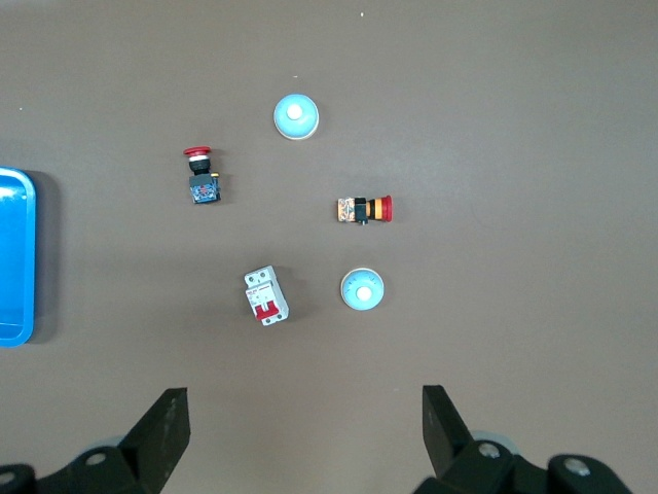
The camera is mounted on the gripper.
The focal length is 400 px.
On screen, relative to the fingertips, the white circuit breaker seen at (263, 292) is higher.
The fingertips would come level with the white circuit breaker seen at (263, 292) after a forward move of 374 millimetres.
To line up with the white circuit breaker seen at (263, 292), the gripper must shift left.
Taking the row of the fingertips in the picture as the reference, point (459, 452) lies below it.
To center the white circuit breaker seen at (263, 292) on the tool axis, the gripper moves 77 millimetres to the left and 44 millimetres down.
